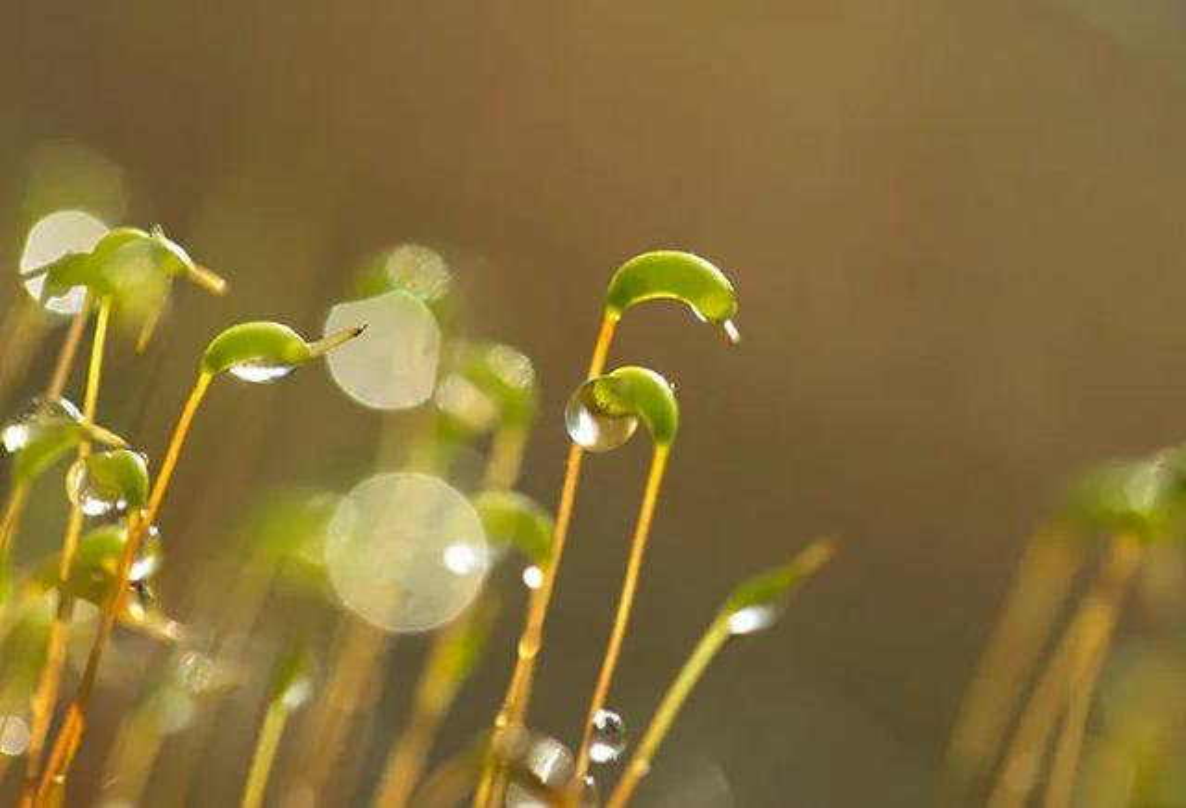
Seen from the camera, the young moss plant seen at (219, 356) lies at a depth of fifty-seven millimetres.
